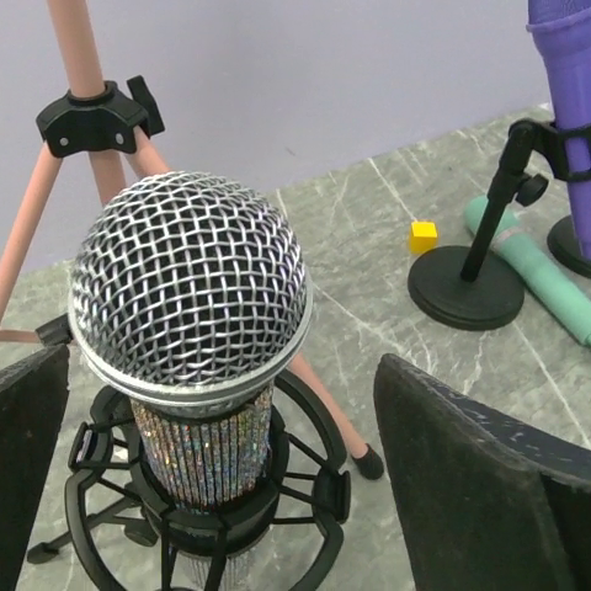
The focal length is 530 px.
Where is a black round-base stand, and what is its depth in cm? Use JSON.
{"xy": [477, 304], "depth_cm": 52.2}
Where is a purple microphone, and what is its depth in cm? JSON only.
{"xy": [568, 46], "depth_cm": 36.5}
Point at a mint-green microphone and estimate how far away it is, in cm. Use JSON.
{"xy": [582, 319], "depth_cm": 49.1}
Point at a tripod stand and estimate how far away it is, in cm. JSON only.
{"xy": [100, 122], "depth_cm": 29.9}
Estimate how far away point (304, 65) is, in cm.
62.1
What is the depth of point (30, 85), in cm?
50.0
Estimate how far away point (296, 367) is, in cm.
36.6
